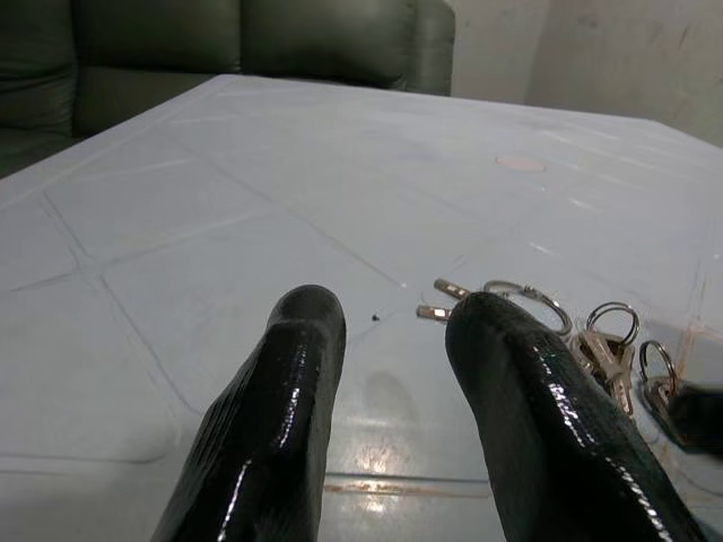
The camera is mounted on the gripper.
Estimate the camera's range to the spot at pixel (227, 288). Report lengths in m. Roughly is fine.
around 0.20 metres
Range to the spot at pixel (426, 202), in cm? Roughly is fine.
around 33 centimetres
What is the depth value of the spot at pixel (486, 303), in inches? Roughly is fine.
around 4 inches
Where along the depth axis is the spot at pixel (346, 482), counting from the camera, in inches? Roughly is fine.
around 5 inches
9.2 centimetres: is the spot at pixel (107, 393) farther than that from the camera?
yes
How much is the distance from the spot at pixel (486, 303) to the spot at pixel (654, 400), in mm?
around 121 millimetres
